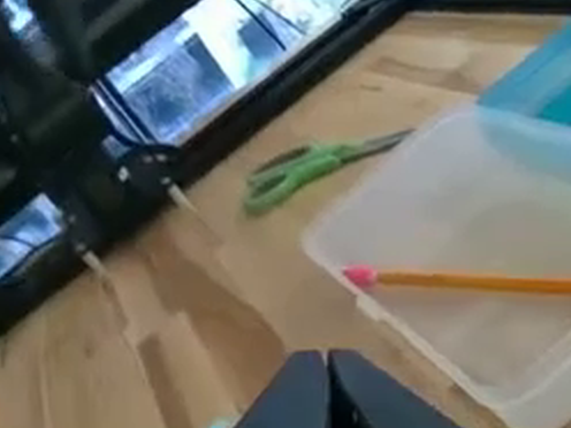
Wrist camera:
Prompt: Taking depth into account, what's the distance between the surface at 192,104 and the surface at 282,123 in inches?
Response: 111.2 in

Prompt: Taking depth into account, what's the distance between the surface at 300,231 and the surface at 348,304 in inches?
Response: 4.7 in

Prompt: Taking depth into account, what's the distance between the surface at 316,33 and the surface at 54,291 in inches?
Response: 15.8 in

